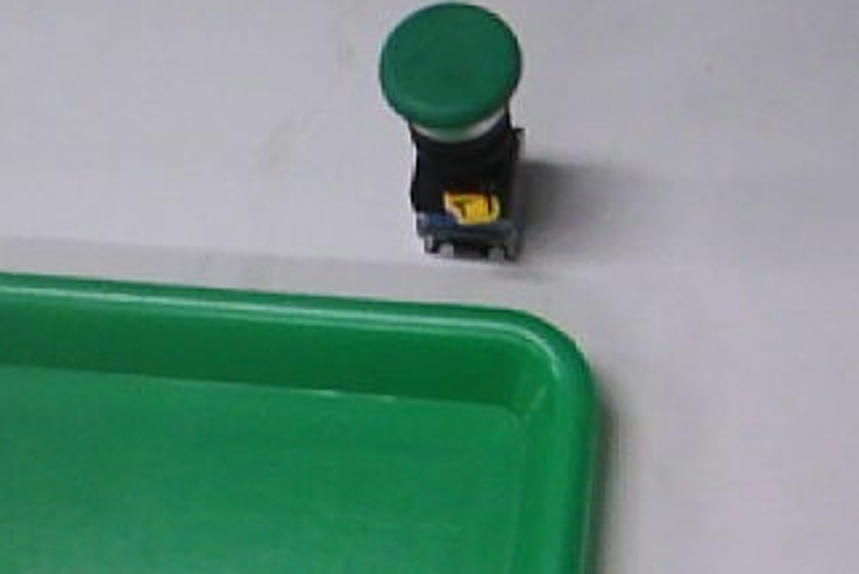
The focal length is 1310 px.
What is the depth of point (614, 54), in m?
0.434
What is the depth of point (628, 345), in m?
0.395
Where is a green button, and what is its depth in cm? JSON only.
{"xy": [449, 68], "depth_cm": 34.4}
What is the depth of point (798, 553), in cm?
36.7
